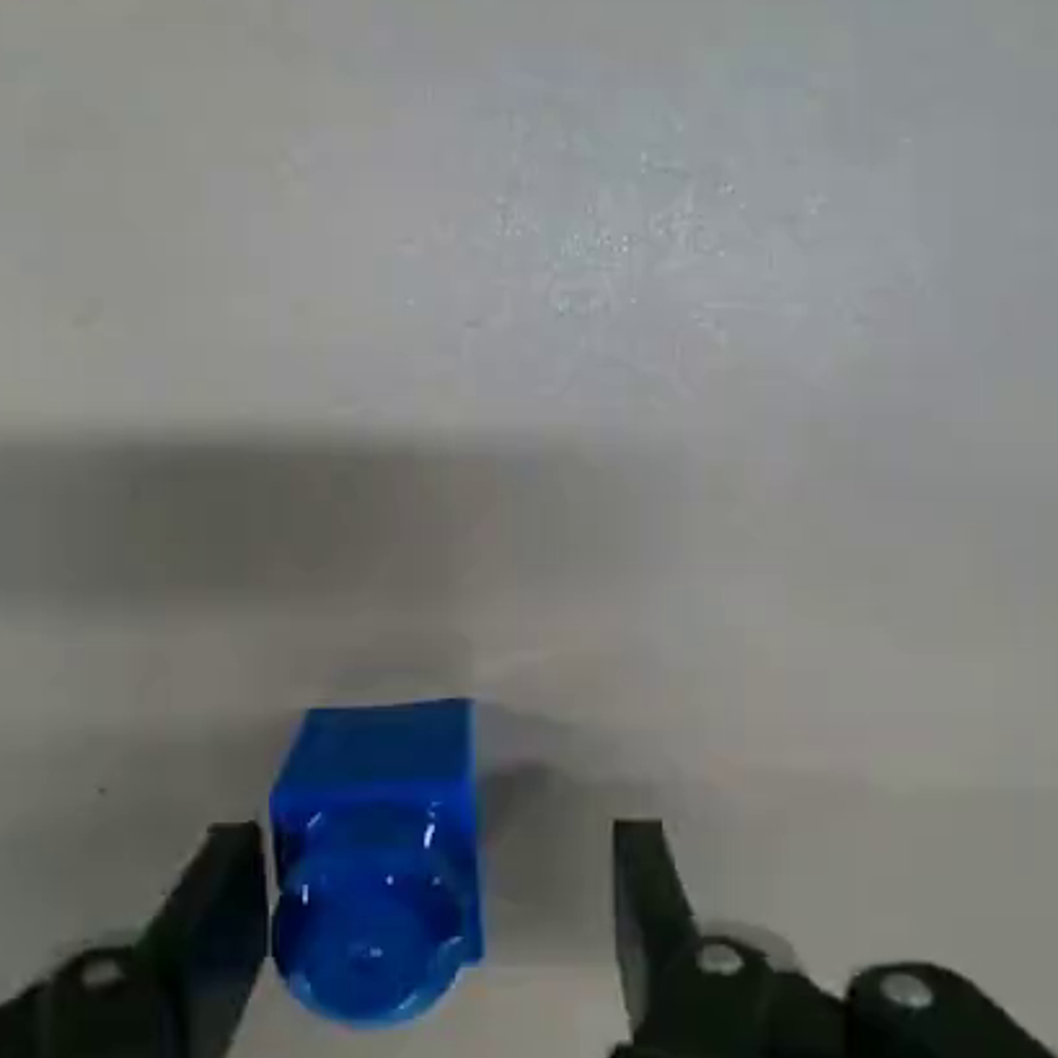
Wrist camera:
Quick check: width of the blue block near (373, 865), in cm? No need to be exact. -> Edge to edge, the blue block near (373, 865) spans 3 centimeters.
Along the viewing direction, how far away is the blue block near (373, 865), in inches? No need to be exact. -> Along the camera's viewing axis, the blue block near (373, 865) is 5 inches out.
